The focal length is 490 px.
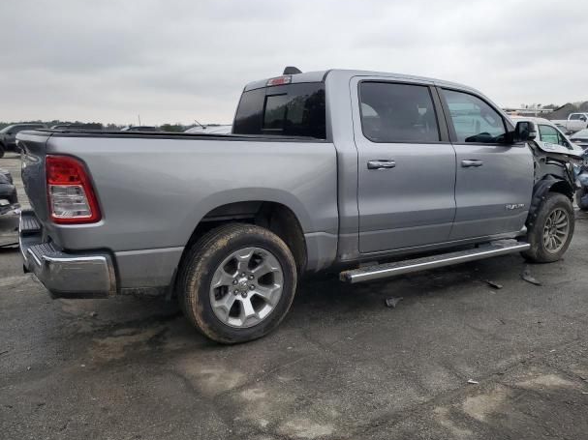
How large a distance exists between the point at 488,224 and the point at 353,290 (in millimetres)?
1475

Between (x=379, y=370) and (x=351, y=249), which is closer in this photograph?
(x=379, y=370)

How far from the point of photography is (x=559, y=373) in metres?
3.02

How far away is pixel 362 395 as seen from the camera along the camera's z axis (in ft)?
9.08

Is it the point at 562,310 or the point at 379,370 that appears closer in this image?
the point at 379,370

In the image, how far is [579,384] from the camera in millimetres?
2888

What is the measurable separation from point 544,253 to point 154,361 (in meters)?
4.35

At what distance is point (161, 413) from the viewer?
102 inches

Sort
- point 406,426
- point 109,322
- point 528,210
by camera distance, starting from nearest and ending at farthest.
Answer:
1. point 406,426
2. point 109,322
3. point 528,210

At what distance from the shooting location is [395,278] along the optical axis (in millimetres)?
4962

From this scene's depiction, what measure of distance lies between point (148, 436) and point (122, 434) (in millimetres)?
135

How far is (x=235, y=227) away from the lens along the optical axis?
3313 millimetres

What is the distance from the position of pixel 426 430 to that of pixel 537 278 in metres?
3.20

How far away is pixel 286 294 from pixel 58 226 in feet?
5.14

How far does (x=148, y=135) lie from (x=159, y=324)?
1555mm

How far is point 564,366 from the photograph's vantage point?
312 centimetres

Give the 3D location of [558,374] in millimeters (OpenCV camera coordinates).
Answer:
(1635, 958, 3003)

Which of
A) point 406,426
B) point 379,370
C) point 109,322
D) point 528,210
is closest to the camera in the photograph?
point 406,426

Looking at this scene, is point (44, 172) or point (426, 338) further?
point (426, 338)

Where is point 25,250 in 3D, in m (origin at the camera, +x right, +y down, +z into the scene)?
(-1.83, 0.21, 3.32)

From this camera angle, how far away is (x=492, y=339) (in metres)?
3.52

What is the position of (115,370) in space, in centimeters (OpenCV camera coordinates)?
(-111, 94, 304)

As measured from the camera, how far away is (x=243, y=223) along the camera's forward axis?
11.1 feet
